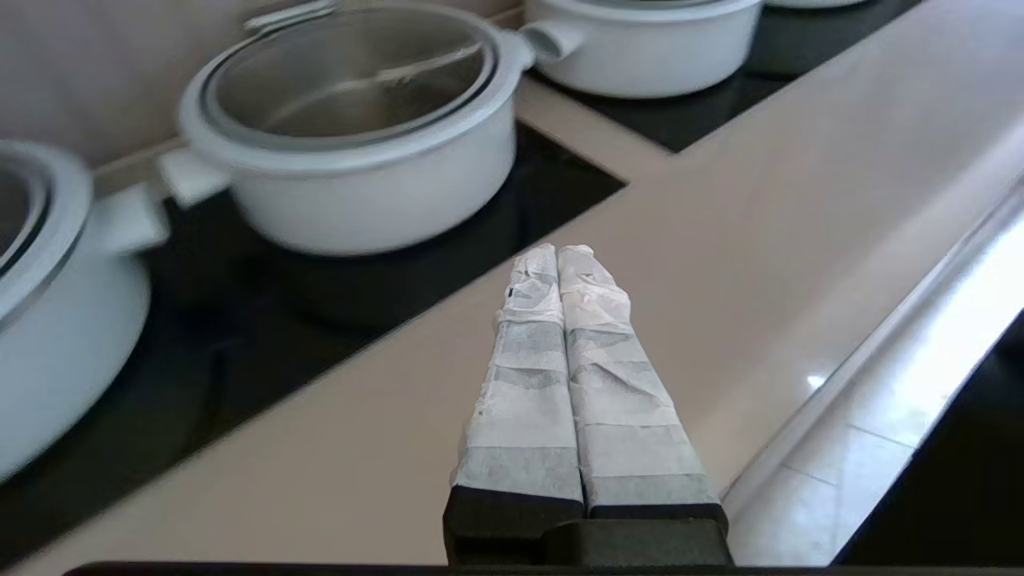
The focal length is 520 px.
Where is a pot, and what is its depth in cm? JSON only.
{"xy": [375, 187], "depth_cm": 45.7}
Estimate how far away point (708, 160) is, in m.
0.59
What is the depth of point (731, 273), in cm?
48.2
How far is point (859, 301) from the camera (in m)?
0.45
